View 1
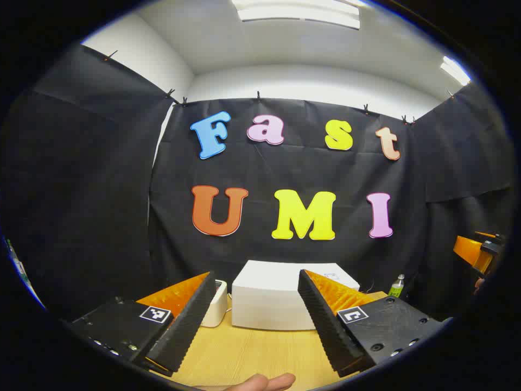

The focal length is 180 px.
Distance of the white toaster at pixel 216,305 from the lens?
43.3 cm
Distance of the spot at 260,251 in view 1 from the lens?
85.5 cm
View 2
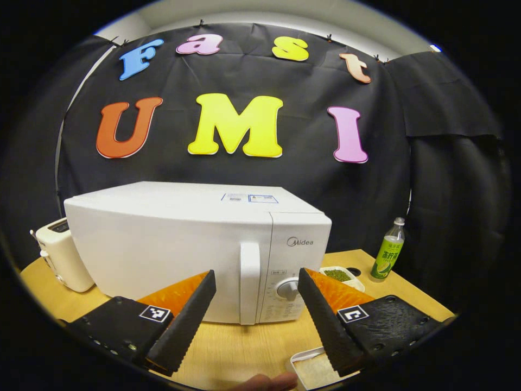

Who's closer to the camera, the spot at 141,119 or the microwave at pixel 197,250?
the microwave at pixel 197,250
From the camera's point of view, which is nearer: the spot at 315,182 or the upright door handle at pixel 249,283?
the upright door handle at pixel 249,283
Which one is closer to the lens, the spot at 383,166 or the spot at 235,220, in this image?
the spot at 235,220
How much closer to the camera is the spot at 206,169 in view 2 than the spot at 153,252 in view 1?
25.9 cm
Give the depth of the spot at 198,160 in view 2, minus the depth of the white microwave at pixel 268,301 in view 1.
16.5 cm
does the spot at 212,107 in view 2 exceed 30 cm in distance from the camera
yes
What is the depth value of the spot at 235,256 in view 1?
84.7 cm
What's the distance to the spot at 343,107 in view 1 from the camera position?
97.8 cm
